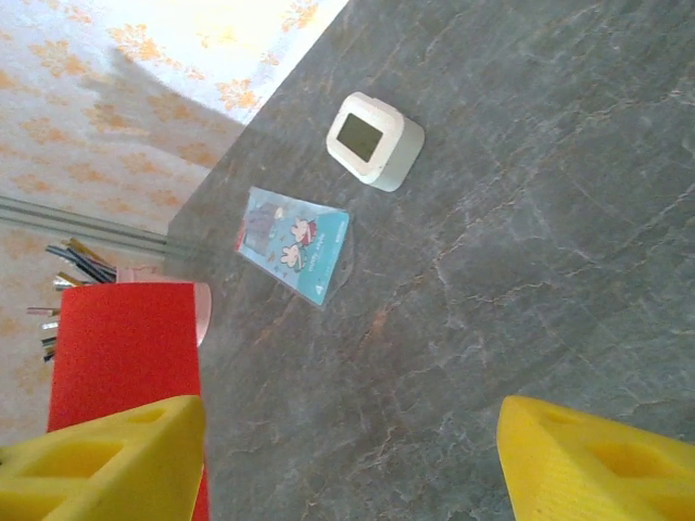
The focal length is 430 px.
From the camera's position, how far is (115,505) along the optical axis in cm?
6.0

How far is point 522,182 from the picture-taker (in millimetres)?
236

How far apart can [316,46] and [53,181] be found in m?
0.495

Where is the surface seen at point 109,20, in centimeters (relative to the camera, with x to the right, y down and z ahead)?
(-25.5, -24.9, 44.2)

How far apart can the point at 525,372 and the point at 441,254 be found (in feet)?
0.291

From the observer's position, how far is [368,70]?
0.381m

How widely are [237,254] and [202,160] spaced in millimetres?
218

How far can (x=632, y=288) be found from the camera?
0.600 ft

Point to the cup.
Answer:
(203, 309)

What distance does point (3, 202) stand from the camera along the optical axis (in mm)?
689

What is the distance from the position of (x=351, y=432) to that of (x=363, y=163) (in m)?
0.194

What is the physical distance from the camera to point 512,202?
0.239m

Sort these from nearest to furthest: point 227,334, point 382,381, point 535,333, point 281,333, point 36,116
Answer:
point 535,333 < point 382,381 < point 281,333 < point 227,334 < point 36,116

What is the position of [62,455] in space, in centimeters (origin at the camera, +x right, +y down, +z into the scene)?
(-4.8, 3.3, 6.9)

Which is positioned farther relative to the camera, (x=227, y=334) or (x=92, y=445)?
(x=227, y=334)

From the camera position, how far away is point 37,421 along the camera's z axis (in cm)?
61.7

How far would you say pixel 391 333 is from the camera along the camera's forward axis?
29.0cm

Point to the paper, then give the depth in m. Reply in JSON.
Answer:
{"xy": [126, 347], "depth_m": 0.227}

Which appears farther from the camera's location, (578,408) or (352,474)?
(352,474)
